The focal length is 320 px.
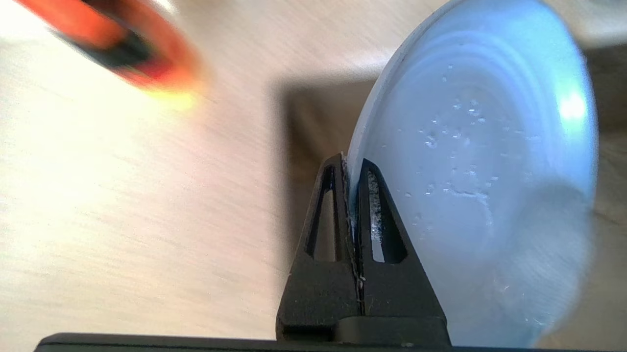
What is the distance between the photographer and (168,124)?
0.243 m

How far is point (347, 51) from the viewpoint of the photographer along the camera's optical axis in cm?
23.9

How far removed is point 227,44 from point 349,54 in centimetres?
9.8

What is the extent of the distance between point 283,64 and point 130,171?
142mm

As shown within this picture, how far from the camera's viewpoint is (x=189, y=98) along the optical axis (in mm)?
245

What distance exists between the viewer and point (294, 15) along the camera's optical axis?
0.252 metres

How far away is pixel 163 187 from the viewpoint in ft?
0.761

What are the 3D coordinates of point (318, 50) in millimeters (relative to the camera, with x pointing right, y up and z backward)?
(2, 98, -243)

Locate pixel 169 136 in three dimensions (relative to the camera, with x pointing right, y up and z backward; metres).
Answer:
(-0.112, 0.032, -0.241)

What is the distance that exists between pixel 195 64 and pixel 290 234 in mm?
151

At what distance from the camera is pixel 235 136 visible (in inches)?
9.26

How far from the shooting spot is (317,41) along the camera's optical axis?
24.4 centimetres

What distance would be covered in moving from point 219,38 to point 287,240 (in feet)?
0.562

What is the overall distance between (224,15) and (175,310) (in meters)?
0.230

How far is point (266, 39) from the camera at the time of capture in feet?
0.820

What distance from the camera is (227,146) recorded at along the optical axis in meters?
0.234

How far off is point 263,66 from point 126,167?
0.429 ft

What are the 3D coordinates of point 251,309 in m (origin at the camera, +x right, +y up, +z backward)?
(-0.042, -0.085, -0.206)
